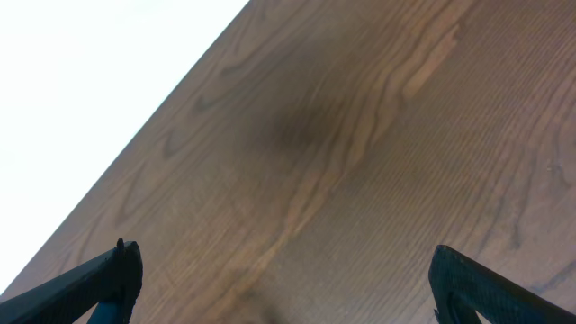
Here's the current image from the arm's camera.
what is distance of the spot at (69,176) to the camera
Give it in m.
0.491 m
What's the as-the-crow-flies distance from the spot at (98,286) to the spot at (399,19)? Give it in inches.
18.1 in
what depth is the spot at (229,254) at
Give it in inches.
15.5 in
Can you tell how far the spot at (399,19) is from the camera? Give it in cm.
41.0 cm
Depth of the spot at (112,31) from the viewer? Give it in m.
0.414 m
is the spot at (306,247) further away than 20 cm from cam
yes
